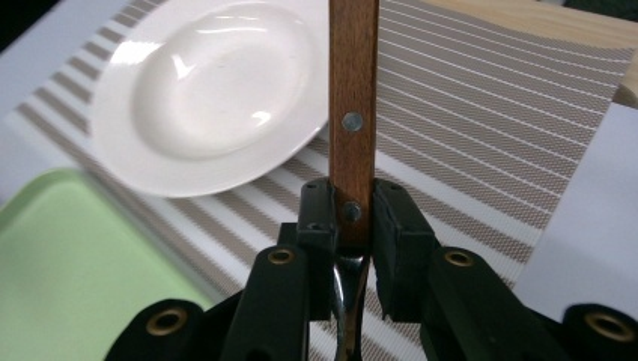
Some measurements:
Depth to the fork located at (x=354, y=113), please. 0.084 m or so.
How far is the plate located at (x=209, y=91) from where the picture was taken? Around 0.274 m.
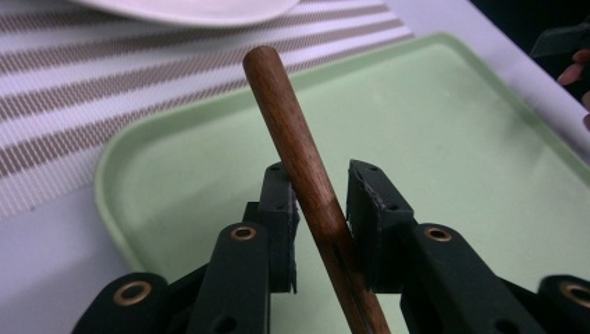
Depth to the fork handle located at (x=306, y=167), please. 0.084 m or so.
How far is the surface at (x=354, y=152) from where the picture was taken? Around 0.189 m.
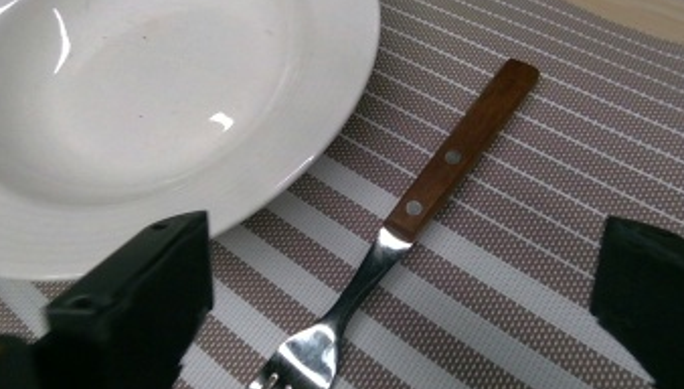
Depth to the fork located at (x=405, y=223), please. 0.166 m or so.
How far is the surface at (x=506, y=385) from where the picture was taken? Around 0.146 m.
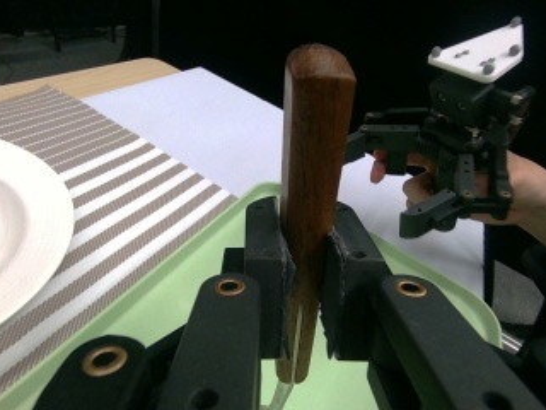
Depth to the surface at (x=299, y=260), please. 0.091 m or so.
How far is the handle located at (x=318, y=154) from where the picture was taken? Around 0.076 m.
